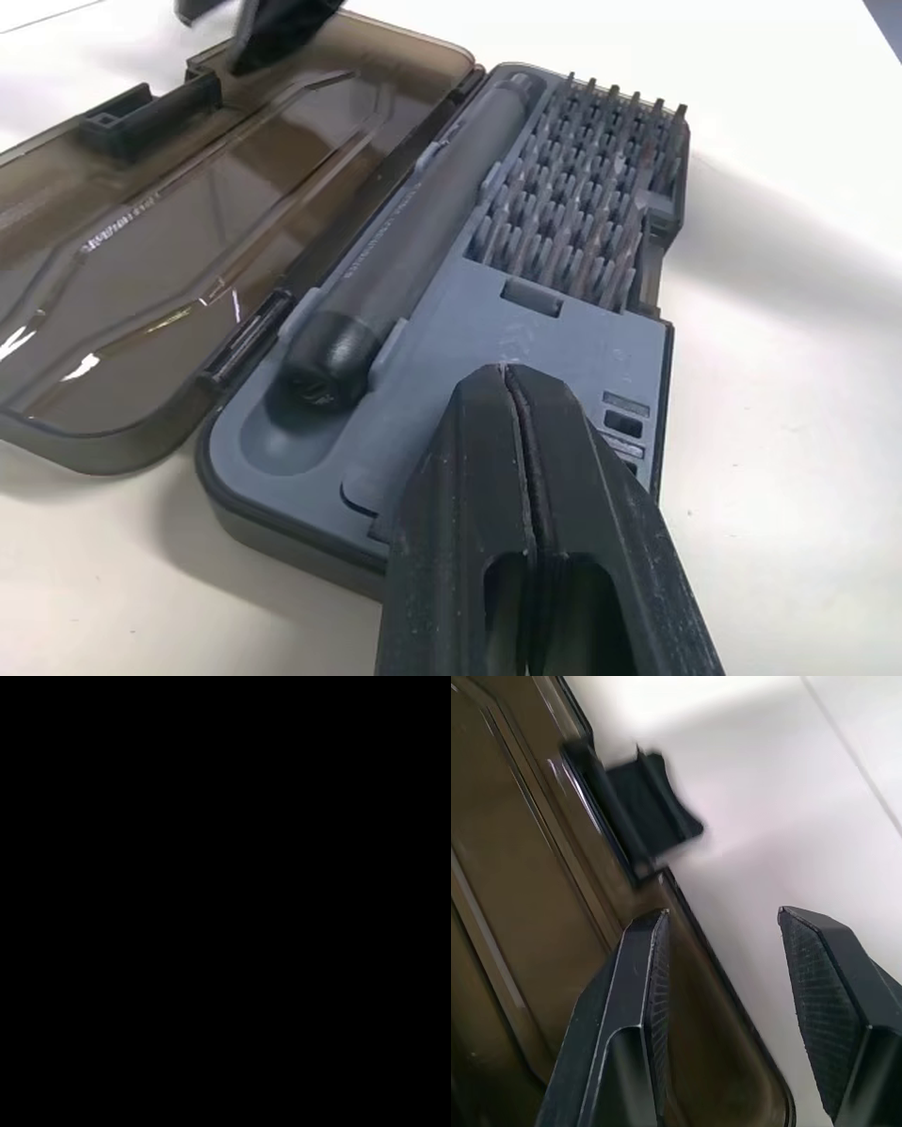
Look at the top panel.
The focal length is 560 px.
Operator: Of the two, the driver handle at (408,252) and the spot at (638,199), which is closest to the camera?
Robot: the driver handle at (408,252)
Operator: what is distance of the spot at (557,142) to the camera
No need to be exact. Say it as you would aloud.
Robot: seven inches
Operator: How far is the spot at (122,525) from me, looking through this camera? No need to be exact. Say it as you would aloud.
Robot: four inches
